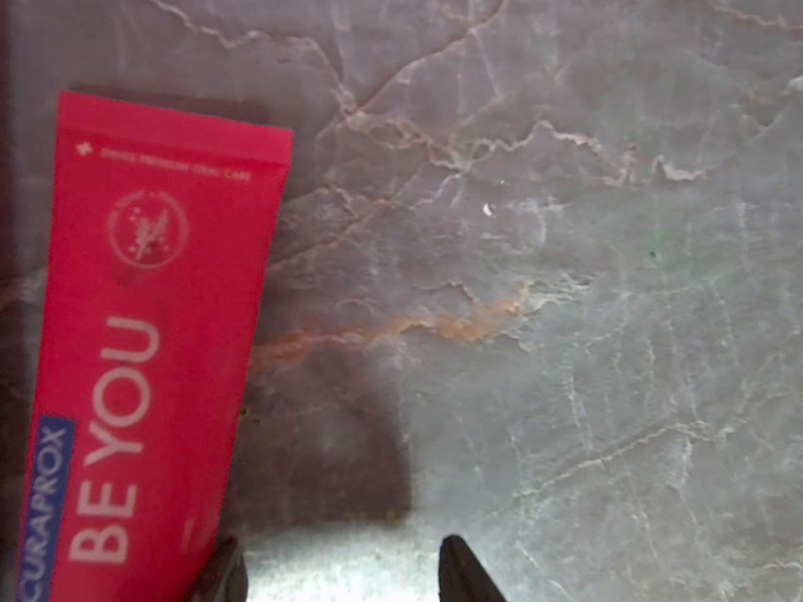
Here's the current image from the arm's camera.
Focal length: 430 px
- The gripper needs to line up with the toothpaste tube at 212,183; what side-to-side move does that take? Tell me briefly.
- Roughly 0.024m to the left for the toothpaste tube at 212,183.
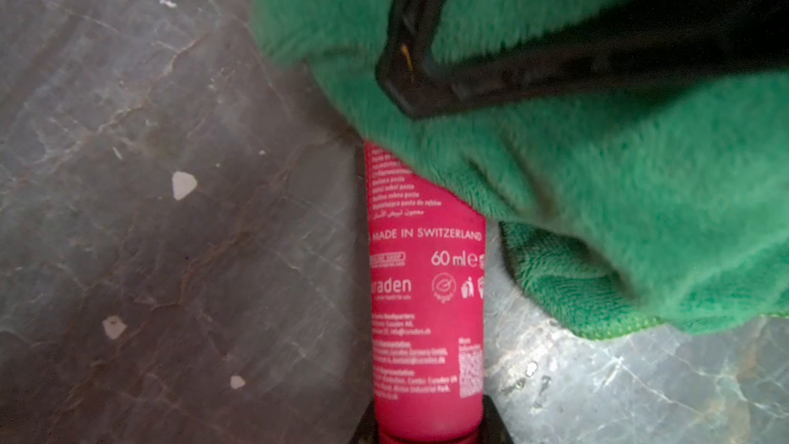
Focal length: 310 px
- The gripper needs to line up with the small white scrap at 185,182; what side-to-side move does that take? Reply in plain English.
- Roughly 0.082m to the left for the small white scrap at 185,182.
